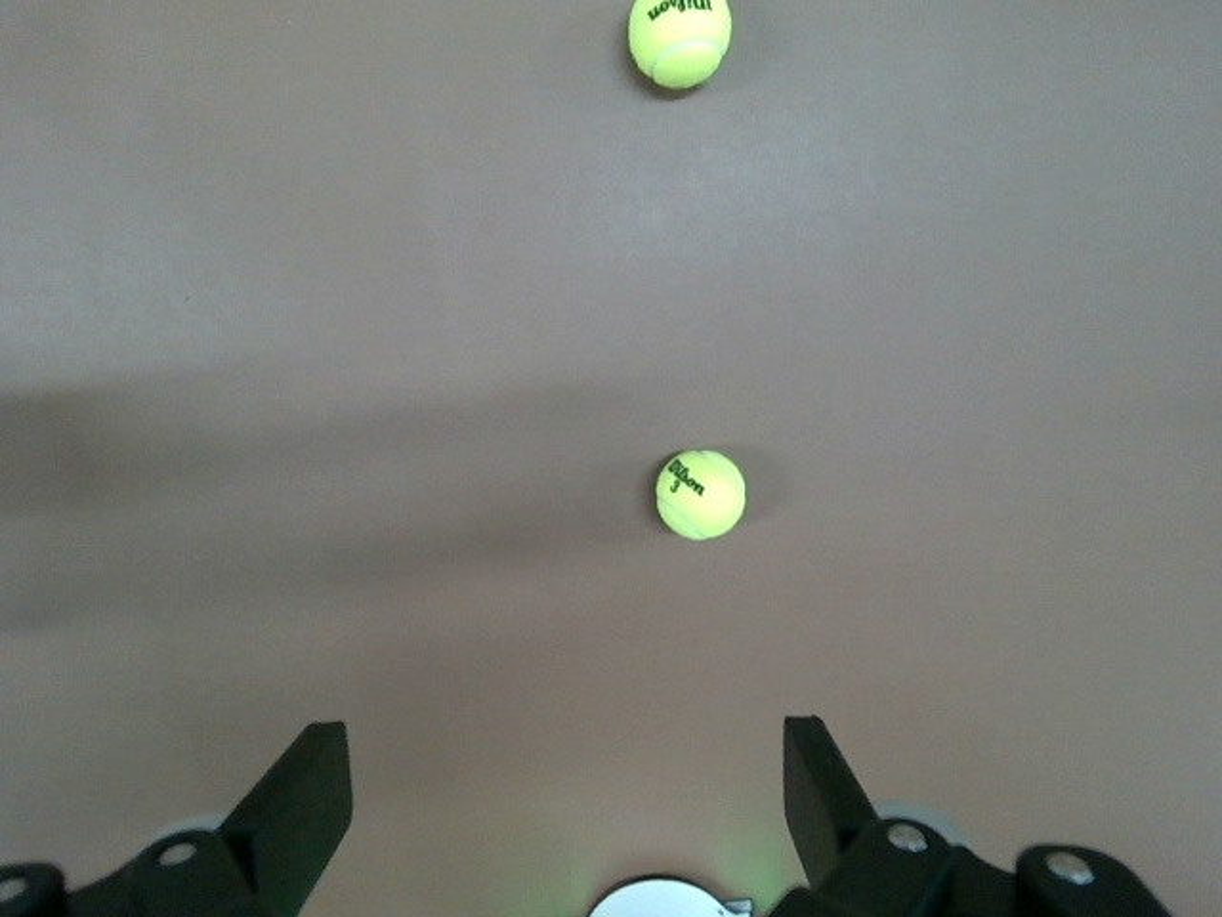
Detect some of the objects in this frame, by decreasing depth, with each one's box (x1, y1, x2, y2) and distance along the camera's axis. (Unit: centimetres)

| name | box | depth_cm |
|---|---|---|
| yellow tennis ball | [655, 451, 747, 541] | 54.1 |
| yellow tennis ball | [628, 0, 731, 90] | 47.4 |

